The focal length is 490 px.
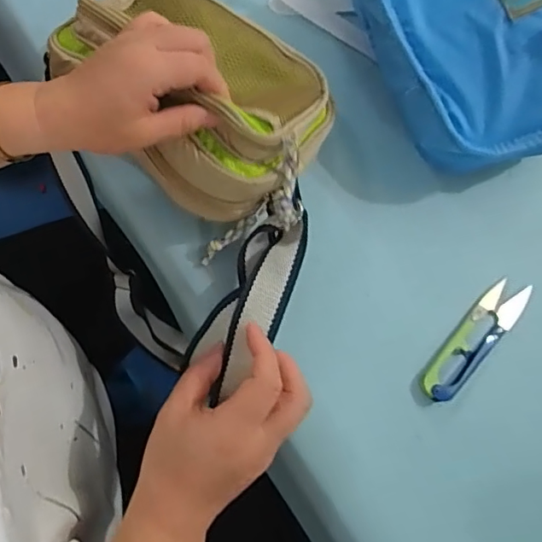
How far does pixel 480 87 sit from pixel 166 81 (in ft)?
0.787

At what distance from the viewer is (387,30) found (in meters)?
0.391

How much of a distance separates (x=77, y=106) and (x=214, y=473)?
0.241 meters

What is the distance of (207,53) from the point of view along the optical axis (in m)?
0.300

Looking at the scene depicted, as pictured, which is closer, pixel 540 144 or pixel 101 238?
pixel 540 144

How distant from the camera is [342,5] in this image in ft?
1.544

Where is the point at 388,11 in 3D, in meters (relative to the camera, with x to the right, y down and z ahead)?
(0.089, -0.205, 0.382)

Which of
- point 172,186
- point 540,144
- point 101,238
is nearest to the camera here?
point 172,186

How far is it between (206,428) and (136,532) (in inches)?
3.23

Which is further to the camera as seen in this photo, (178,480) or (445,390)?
(445,390)

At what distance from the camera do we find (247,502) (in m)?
0.606

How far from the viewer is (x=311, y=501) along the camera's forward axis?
38.8cm

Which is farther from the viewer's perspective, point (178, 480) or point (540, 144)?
point (540, 144)

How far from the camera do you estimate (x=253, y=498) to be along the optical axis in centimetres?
60.7

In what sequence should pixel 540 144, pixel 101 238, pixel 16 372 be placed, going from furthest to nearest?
pixel 101 238
pixel 540 144
pixel 16 372

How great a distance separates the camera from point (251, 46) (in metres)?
0.388

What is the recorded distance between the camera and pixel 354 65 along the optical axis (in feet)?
1.522

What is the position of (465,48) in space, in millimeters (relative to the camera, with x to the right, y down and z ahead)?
(142, -171, 383)

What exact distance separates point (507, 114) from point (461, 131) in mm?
33

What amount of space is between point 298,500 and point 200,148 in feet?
0.856

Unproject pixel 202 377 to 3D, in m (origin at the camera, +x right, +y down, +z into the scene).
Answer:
(-0.051, 0.070, 0.353)

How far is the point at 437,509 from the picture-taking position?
399 mm

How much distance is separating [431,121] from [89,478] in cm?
38.5
